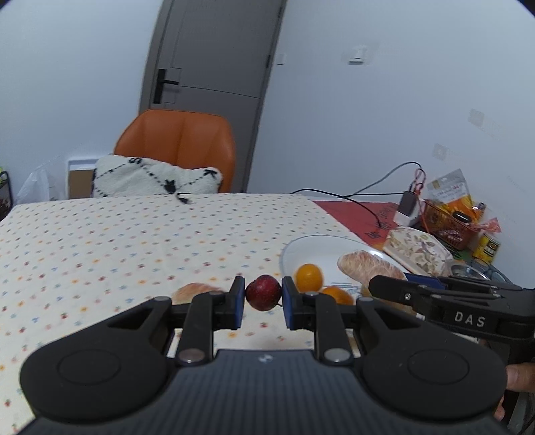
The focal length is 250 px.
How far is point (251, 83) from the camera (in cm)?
160.6
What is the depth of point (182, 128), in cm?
89.1
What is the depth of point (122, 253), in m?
0.30
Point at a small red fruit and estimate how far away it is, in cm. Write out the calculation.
Position in the image: (263, 291)
Edge pixels: (249, 304), (278, 283)
Size in pixels = √((278 - 249)² + (304 - 283)²) = 36 px
Real size ≈ 2.1 cm
Depth = focal length · real size / size in pixels = 250 · 2.1 / 36 = 14.6 cm
